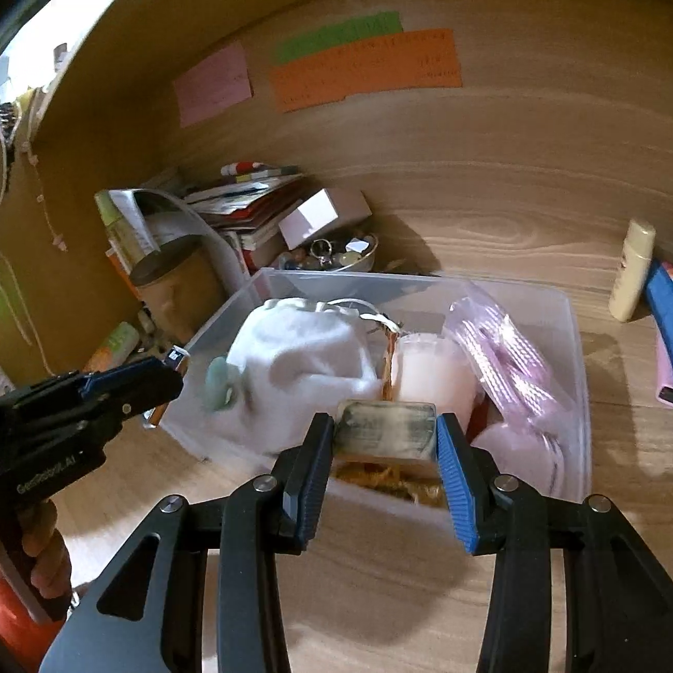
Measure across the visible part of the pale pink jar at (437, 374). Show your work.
Physical size ≈ 5.0 cm
Opposite edges: (394, 358), (478, 391)
Size in pixels = √((478 - 394)² + (391 - 358)²) = 90 px
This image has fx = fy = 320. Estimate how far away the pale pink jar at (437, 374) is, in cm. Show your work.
Distance = focal length · physical size / size in pixels = 320 · 5.0 / 90 = 17.8 cm
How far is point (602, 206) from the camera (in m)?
0.238
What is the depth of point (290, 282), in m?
0.267
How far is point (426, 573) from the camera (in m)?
0.147
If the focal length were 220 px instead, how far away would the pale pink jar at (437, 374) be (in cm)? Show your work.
Distance = focal length · physical size / size in pixels = 220 · 5.0 / 90 = 12.2 cm
